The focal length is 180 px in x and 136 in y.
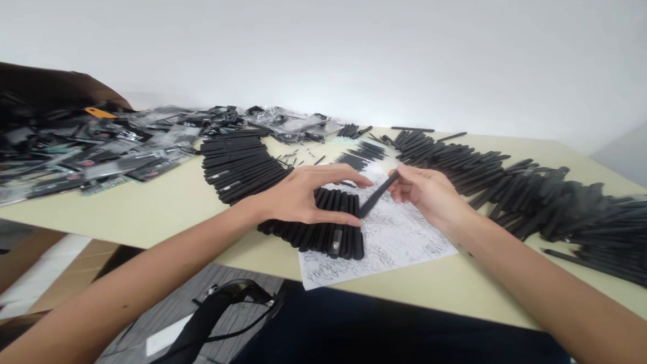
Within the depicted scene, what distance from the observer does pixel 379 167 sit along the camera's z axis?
393 millimetres

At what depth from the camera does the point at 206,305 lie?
30.3 centimetres

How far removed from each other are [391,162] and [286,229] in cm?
30.6

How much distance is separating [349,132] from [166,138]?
507 mm

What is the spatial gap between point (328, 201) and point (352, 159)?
185 mm

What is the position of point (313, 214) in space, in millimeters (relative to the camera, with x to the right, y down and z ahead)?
(-11, 49, 203)

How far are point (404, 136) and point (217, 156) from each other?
514mm

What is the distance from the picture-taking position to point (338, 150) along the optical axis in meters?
0.463

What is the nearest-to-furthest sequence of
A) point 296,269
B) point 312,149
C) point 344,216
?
1. point 344,216
2. point 296,269
3. point 312,149

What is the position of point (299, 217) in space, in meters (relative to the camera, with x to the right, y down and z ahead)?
(-0.027, 0.054, 0.207)

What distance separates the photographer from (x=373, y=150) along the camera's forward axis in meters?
0.455

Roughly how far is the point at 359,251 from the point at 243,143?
43.5 centimetres

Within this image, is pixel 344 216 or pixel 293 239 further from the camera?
pixel 293 239

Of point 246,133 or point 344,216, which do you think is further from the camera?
point 246,133

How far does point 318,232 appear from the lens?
0.247 m

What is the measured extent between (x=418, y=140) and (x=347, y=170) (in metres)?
0.379

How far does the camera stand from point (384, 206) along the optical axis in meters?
0.304

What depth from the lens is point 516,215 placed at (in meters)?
0.270

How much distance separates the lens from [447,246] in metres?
0.239

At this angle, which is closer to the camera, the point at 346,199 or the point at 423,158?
the point at 346,199

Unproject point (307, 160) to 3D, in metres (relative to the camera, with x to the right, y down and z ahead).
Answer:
(-0.036, -0.068, 0.422)

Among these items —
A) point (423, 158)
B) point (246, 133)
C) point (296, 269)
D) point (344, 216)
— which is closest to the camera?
point (344, 216)

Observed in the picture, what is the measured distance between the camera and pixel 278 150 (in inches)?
18.37
